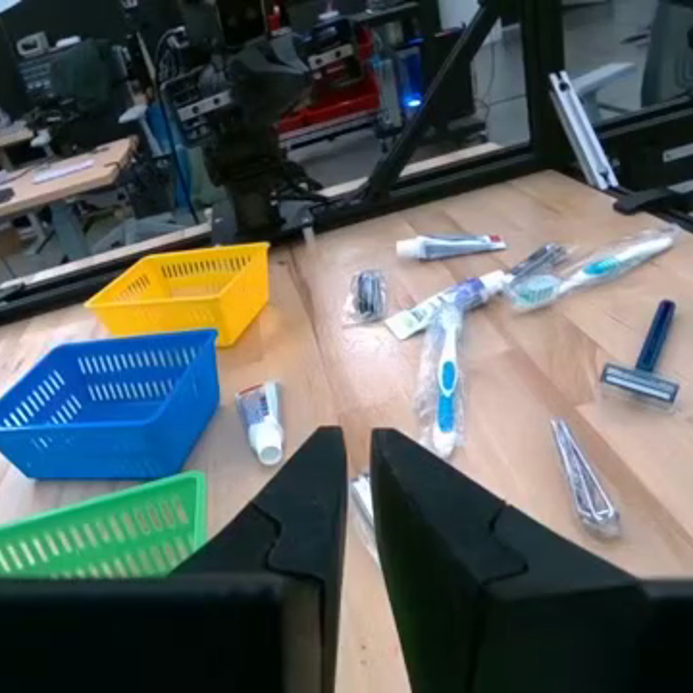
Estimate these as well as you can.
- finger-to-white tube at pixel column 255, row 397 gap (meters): 0.344
